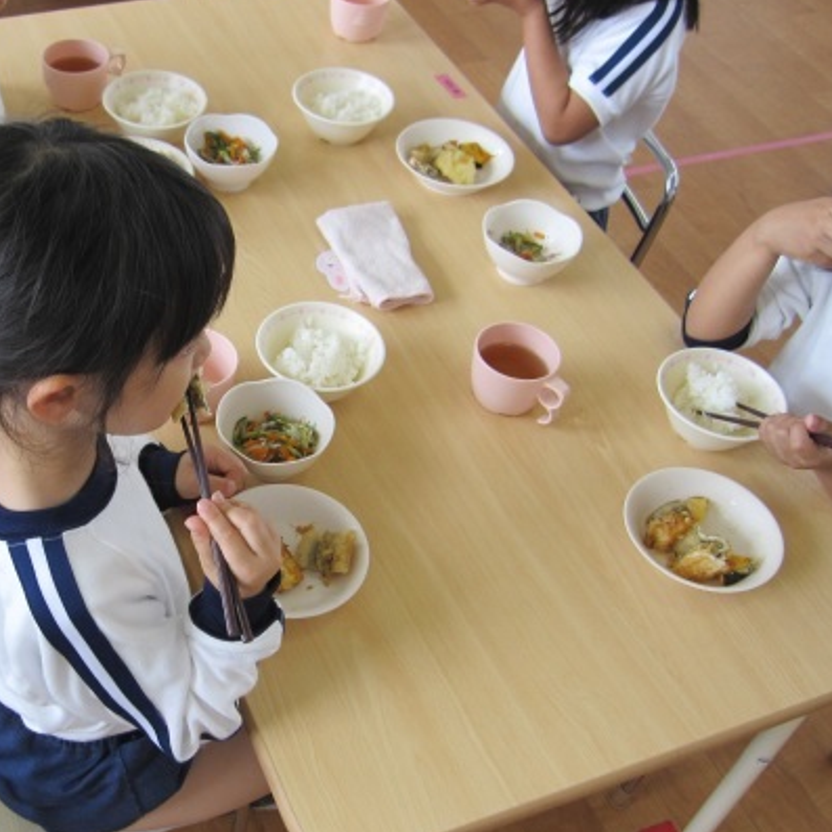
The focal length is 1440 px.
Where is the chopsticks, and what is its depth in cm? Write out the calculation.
Position in the image: (204, 491)
Edge pixels: (187, 386), (244, 642)
Apparent size = sqrt((244 - 187)**2 + (642 - 386)**2) = 262 px
Actual size ~ 19.3 cm
Distance from the camera = focal length * actual size / apparent size = 1440 * 19.3 / 262 = 106.1 cm
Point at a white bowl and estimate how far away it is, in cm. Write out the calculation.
Position in the image: (717, 520)
Edge pixels: (631, 489), (782, 554)
Apparent size = sqrt((782 - 631)**2 + (554 - 489)**2) = 164 px
Actual size ~ 14.0 cm
Distance from the camera = focal length * actual size / apparent size = 1440 * 14.0 / 164 = 122.9 cm
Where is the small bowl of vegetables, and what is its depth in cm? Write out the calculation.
Position in the image: (275, 426)
Edge pixels: (214, 411), (330, 441)
Apparent size = sqrt((330 - 214)**2 + (441 - 411)**2) = 120 px
Actual size ~ 10.3 cm
Distance from the camera = focal length * actual size / apparent size = 1440 * 10.3 / 120 = 123.6 cm
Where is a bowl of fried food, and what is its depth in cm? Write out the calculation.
Position in the image: (453, 156)
Edge pixels: (397, 145), (512, 166)
Apparent size = sqrt((512 - 397)**2 + (166 - 145)**2) = 117 px
Actual size ~ 12.3 cm
Distance from the camera = focal length * actual size / apparent size = 1440 * 12.3 / 117 = 151.4 cm
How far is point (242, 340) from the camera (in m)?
1.319
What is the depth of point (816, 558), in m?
1.200
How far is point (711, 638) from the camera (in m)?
1.144
